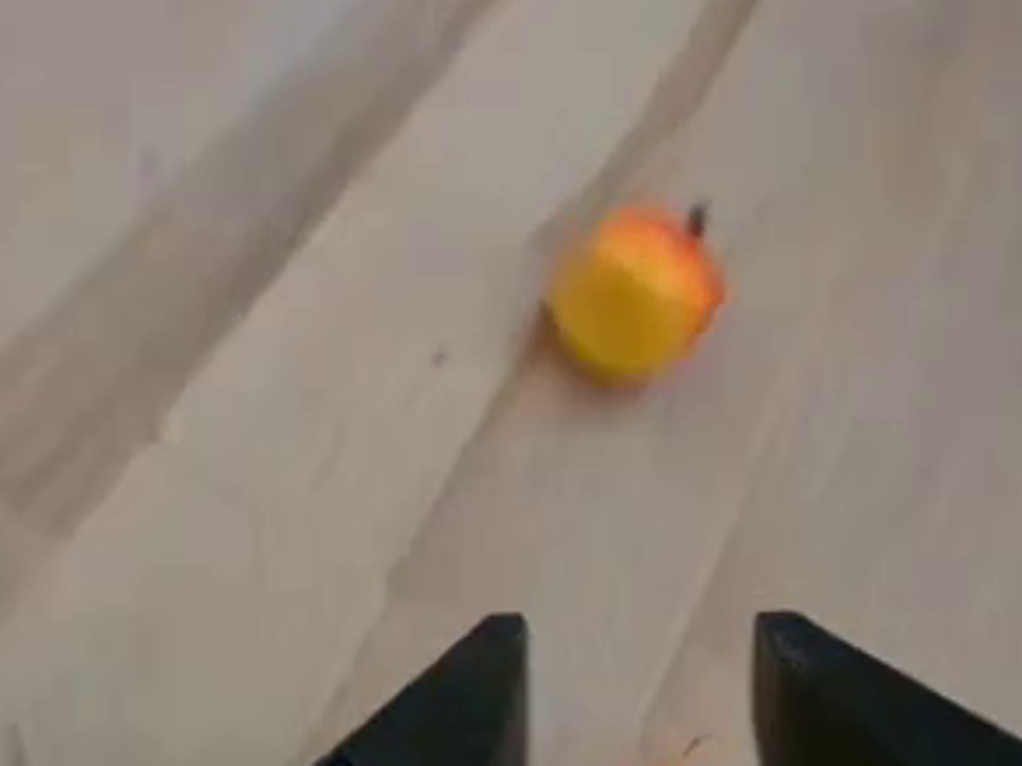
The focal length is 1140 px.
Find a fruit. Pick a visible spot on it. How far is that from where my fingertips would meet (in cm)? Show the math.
Where the fingertips would meet: pixel (637, 660), depth ≈ 10.9 cm
Fruit: pixel (635, 299), depth ≈ 20.0 cm
Forward = object depth - fingertip depth = 20.0 - 10.9 = 9.1 cm
Right of the fingertips ≈ 0.8 cm
Down from the fingertips ≈ -4.8 cm
Total distance = √(forward² + right² + down²) = √(9.1² + 0.8² + (-4.8)²) = 10.3 cm
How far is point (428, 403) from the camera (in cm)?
20.4
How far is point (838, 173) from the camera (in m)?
0.261
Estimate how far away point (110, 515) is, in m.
0.179
